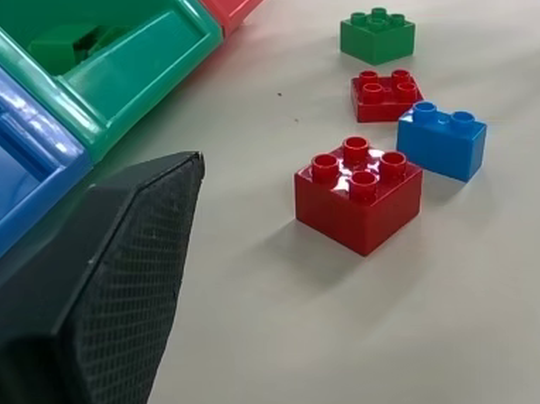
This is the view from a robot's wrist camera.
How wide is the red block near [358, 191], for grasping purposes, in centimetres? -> I'd say 4 centimetres.
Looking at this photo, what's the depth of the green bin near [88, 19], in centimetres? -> 29 centimetres, roughly.
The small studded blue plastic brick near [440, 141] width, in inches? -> 1 inch, roughly.
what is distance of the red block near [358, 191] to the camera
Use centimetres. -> About 18 centimetres from the camera.
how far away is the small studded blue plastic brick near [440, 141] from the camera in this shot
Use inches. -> Maybe 9 inches.
